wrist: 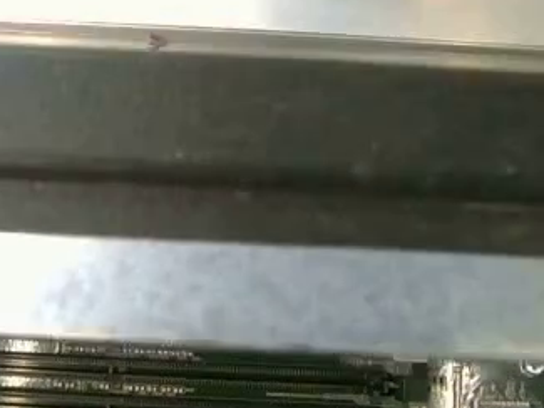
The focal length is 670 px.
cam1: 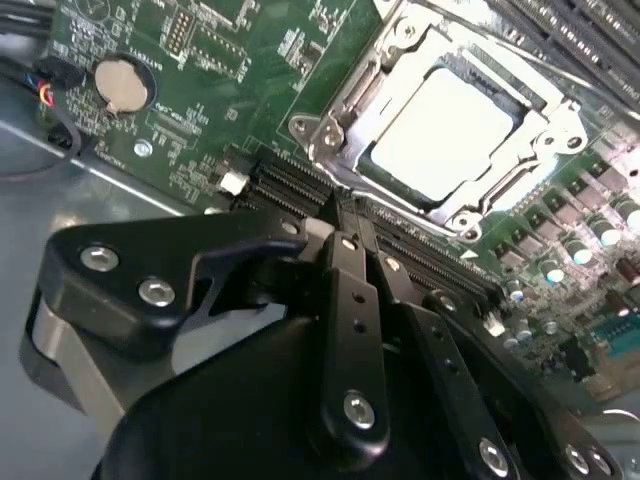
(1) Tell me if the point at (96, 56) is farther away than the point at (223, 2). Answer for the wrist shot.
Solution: nope
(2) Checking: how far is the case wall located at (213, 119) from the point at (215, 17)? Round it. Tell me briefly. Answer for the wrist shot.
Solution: About 20 cm, straight-line.
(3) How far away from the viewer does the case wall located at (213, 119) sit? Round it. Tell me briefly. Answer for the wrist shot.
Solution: Maybe 4 cm.
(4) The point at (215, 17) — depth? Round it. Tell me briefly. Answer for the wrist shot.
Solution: Roughly 23 cm.
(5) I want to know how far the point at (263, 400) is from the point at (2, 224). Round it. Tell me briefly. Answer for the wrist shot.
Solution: About 15 cm apart.
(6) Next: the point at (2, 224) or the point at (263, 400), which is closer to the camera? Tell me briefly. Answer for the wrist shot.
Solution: The point at (2, 224) is closer.
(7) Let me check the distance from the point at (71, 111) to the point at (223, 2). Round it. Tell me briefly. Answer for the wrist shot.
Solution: Just about 20 cm.
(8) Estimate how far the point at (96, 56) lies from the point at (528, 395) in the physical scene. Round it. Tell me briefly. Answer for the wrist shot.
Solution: I get 18 cm.
